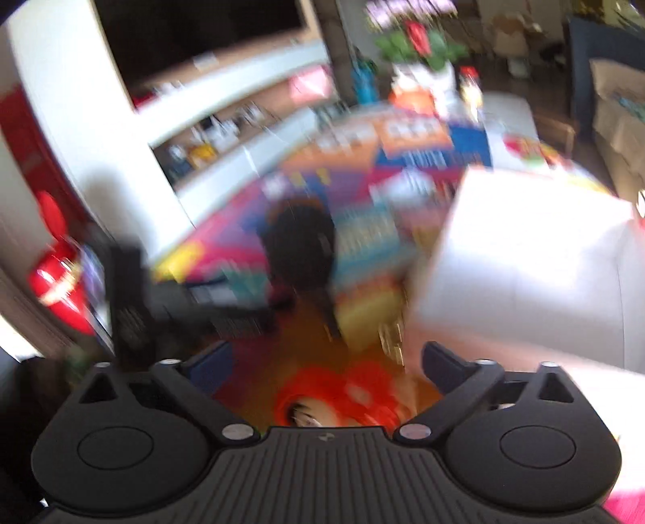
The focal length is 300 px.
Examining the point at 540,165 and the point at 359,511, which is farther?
the point at 540,165

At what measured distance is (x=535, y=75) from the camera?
2487mm

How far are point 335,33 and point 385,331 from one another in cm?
293.1

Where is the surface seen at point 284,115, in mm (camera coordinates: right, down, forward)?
(-320, -1155, 2007)

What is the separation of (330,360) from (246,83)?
6.519 ft

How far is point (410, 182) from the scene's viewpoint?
0.396 meters

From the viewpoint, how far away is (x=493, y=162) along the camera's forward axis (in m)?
0.384

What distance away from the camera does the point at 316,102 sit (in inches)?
83.72

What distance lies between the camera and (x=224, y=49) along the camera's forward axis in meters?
1.484

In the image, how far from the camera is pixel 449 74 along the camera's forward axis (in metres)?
0.952

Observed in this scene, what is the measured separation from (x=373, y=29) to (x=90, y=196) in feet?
4.932

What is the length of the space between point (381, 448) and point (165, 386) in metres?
0.059

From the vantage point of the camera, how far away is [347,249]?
0.280 metres

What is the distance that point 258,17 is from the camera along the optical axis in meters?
1.540

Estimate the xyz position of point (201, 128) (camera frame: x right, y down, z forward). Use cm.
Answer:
(-86.1, -98.0, 176.4)

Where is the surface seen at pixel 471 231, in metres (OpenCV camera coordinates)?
(0.116, -0.032, 0.222)

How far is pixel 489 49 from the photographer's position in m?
2.710

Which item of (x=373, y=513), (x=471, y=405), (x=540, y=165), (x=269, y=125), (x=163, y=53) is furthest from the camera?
(x=269, y=125)

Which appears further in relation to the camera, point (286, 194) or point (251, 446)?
point (286, 194)

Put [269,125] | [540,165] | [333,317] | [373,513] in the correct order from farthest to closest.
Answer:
[269,125] → [540,165] → [333,317] → [373,513]

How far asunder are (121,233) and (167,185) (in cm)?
36.8

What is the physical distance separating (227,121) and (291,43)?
84.4 cm

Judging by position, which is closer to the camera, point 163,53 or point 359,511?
point 359,511
